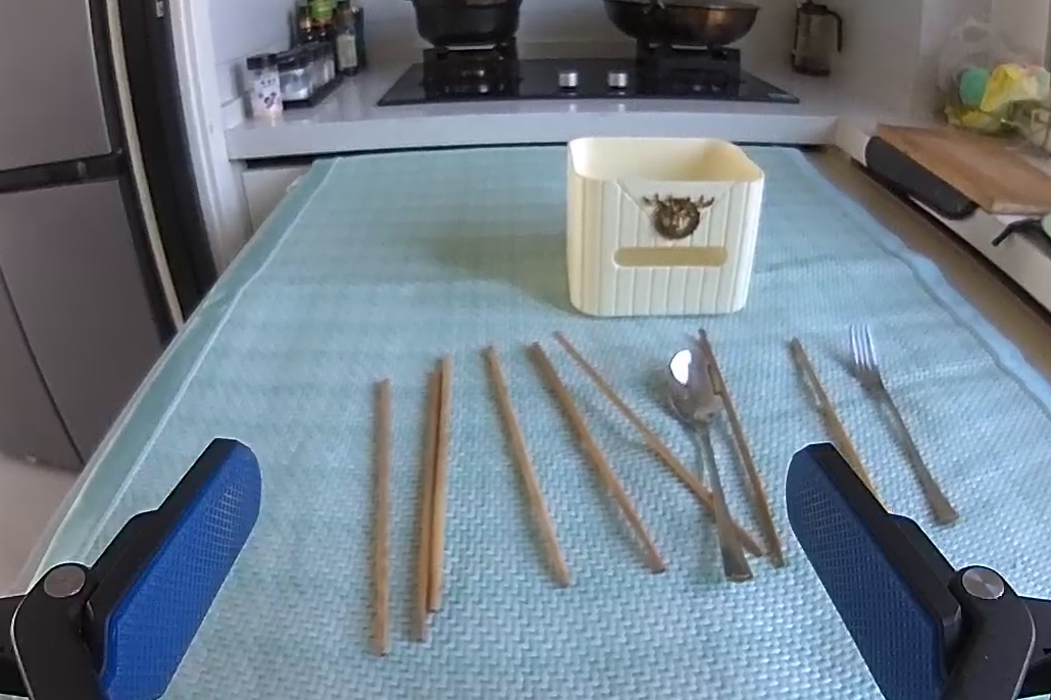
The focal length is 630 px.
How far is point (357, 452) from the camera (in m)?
0.394
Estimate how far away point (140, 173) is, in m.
0.900
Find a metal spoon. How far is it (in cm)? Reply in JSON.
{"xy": [691, 395], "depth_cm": 41.6}
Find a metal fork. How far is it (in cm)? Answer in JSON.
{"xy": [861, 340], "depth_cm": 48.8}
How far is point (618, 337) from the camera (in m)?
0.510
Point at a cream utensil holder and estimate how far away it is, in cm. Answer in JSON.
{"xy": [663, 215], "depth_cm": 48.9}
